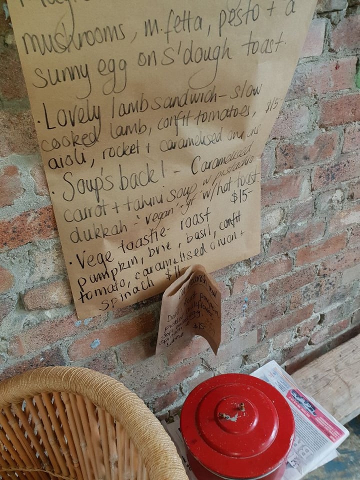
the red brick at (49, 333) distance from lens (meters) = 1.112
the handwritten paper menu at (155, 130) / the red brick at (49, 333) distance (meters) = 0.465
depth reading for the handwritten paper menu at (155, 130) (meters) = 0.981
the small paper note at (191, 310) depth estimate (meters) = 1.261
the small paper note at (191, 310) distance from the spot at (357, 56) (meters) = 0.665
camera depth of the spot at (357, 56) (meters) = 1.176
